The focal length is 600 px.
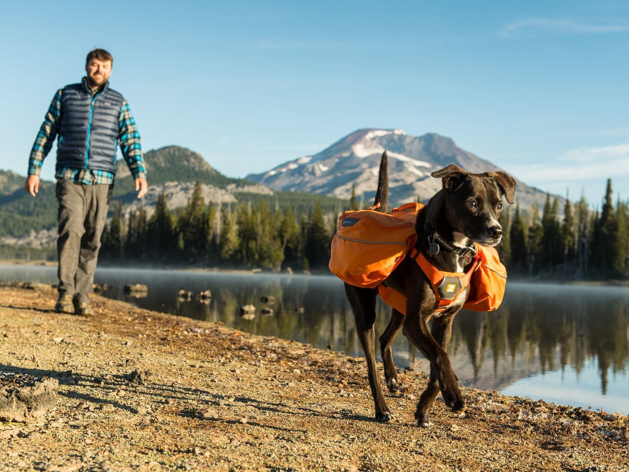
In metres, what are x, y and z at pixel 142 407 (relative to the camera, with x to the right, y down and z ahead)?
(-1.48, 1.48, 5.19)

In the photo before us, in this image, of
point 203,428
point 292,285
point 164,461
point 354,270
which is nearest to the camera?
point 164,461

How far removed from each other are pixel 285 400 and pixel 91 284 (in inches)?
245

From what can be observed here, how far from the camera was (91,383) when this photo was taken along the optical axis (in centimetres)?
606

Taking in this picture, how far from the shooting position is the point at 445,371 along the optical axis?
4.85m

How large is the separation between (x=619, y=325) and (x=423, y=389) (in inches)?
693

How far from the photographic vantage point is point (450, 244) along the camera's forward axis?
5397mm

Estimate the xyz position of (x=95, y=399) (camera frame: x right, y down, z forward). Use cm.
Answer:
(-196, 146, 541)

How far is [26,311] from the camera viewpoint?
11028mm

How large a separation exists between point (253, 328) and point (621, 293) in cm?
5836

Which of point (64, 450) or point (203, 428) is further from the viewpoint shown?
point (203, 428)

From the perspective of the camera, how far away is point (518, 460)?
15.1 feet

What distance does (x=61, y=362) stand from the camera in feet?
22.4

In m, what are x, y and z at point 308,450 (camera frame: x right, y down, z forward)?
(-0.04, 1.53, 4.31)

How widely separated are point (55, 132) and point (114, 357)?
4.73m

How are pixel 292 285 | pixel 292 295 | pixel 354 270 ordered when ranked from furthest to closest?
1. pixel 292 285
2. pixel 292 295
3. pixel 354 270

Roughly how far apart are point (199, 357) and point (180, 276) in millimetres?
68830

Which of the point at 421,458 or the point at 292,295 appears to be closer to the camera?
the point at 421,458

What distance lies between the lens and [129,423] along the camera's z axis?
466 cm

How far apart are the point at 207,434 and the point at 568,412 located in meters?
4.58

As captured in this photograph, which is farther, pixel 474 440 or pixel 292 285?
pixel 292 285

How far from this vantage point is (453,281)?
5.41 m

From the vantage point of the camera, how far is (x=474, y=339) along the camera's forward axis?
50.9 ft
